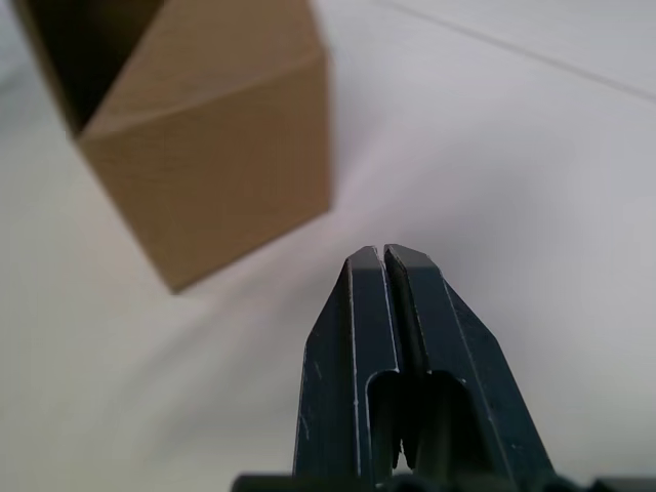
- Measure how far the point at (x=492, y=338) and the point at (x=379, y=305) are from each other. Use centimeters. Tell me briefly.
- A string stretched from the point at (x=492, y=338) to the point at (x=379, y=305) would measure 2.0 cm.
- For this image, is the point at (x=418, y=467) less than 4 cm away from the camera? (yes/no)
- no
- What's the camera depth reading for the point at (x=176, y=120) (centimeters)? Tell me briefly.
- From where the picture was taken, the point at (x=176, y=120) is about 9.8 cm away.
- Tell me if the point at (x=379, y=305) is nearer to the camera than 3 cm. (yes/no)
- no
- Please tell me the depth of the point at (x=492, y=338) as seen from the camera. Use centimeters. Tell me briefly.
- The point at (x=492, y=338) has a depth from the camera of 6.7 cm.
